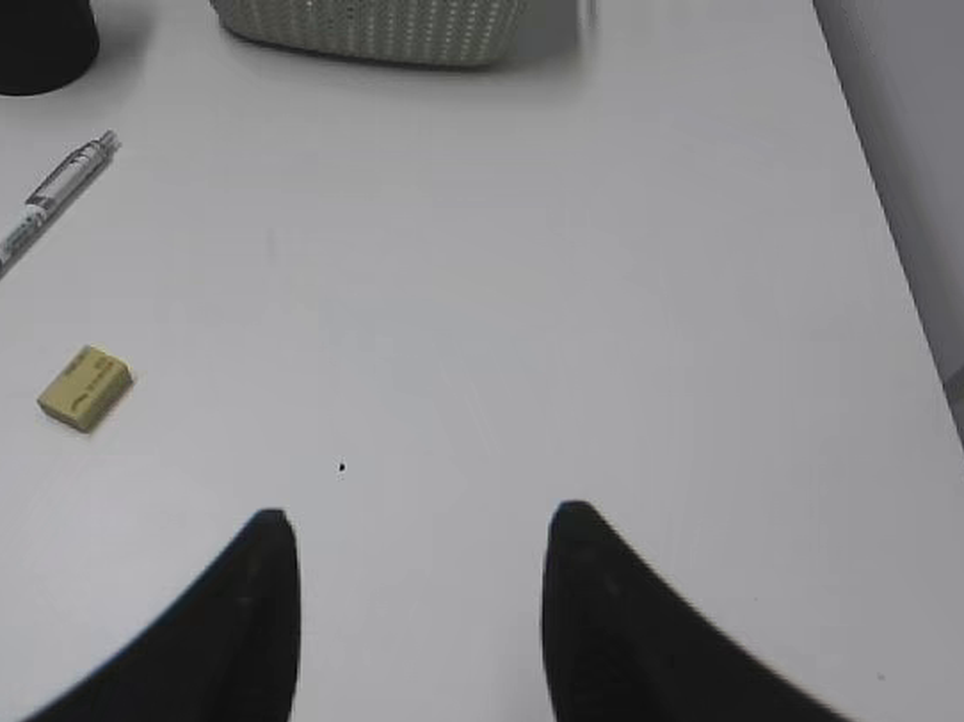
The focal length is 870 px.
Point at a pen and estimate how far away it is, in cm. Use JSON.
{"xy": [15, 240], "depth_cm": 39.0}
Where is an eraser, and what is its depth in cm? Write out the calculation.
Position in the image: (86, 390)
Edge pixels: (60, 420), (114, 357)
Apparent span = √((114 - 60)² + (420 - 357)²) = 83 px
Physical span ≈ 3.3 cm
Distance from the camera = focal length × physical span / apparent span = 870 × 3.3 / 83 = 34.6 cm
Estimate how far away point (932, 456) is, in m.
0.385
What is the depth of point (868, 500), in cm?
37.1
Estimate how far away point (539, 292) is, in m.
0.413
